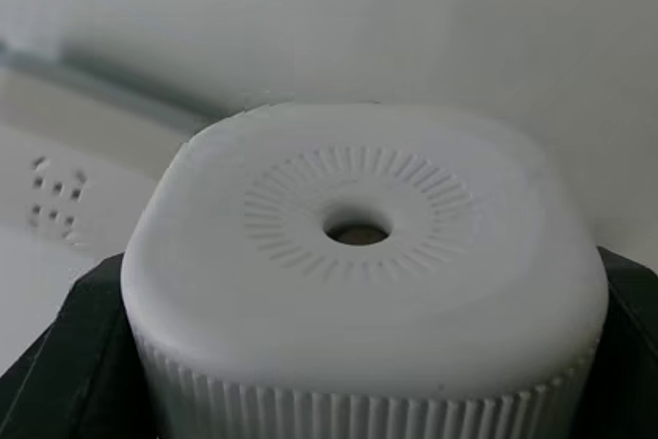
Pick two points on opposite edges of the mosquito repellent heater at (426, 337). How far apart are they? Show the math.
Actual size ≈ 5.0 cm
Opposite edges: (135, 337), (597, 337)
Apparent size = 597 - 135 = 462 px
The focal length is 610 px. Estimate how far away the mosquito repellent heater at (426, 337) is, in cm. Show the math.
Depth = focal length * actual size / apparent size = 610 * 5.0 / 462 = 6.6 cm
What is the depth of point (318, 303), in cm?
6.5
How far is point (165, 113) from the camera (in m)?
0.210
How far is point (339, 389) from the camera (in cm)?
6.0
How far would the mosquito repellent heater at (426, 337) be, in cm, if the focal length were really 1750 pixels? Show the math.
Depth = focal length * actual size / apparent size = 1750 * 5.0 / 462 = 18.9 cm
